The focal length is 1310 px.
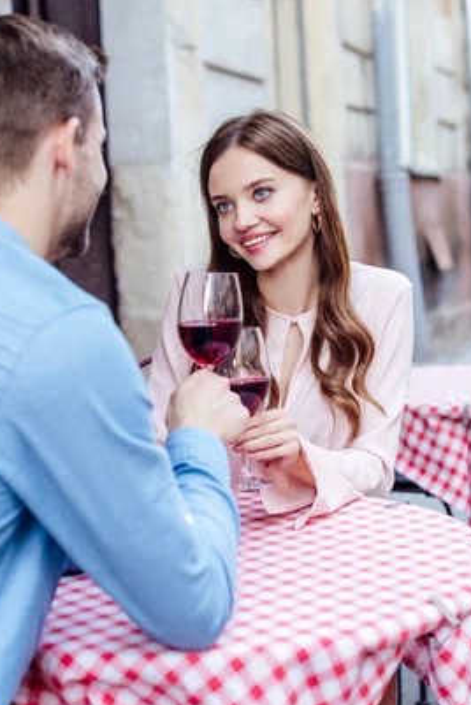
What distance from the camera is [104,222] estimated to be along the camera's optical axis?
5590mm

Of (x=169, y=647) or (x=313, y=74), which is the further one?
(x=313, y=74)

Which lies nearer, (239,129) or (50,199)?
(50,199)

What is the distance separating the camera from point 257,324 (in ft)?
9.40

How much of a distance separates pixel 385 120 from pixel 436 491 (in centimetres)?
586

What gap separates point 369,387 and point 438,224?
790 cm

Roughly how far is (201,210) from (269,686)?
4.28 meters

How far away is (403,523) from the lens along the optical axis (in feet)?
6.79

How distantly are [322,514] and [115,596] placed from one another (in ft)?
2.32

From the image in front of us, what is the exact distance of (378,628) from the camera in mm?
1609

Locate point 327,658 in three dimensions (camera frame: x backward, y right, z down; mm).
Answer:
(-1574, 110, 364)

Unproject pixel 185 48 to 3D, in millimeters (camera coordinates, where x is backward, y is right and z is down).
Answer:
(-5523, -213, -1297)

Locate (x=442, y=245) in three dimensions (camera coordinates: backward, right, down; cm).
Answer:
(-1022, 162, -84)

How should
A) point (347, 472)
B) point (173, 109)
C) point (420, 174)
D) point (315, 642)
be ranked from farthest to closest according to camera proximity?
point (420, 174), point (173, 109), point (347, 472), point (315, 642)

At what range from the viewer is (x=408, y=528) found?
2030 millimetres

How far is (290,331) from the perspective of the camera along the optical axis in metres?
2.82

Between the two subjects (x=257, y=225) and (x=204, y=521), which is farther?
(x=257, y=225)

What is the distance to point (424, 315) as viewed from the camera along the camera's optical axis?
368 inches

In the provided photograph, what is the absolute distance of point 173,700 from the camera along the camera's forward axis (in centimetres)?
155

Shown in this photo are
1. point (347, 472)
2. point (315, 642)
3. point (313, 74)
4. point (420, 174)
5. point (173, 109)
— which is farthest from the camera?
point (420, 174)

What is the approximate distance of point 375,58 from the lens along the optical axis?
8772 mm

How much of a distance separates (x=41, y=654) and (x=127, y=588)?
0.23 m

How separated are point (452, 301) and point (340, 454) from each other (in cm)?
846
